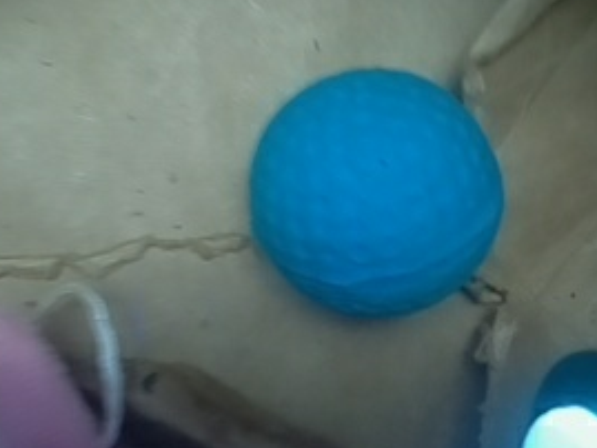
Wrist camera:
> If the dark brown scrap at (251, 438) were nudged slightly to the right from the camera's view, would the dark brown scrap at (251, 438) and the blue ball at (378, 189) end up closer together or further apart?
closer together
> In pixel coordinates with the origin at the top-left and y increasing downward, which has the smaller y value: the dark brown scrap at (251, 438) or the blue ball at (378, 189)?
the blue ball
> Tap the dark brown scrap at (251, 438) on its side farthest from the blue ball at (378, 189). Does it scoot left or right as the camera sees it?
right
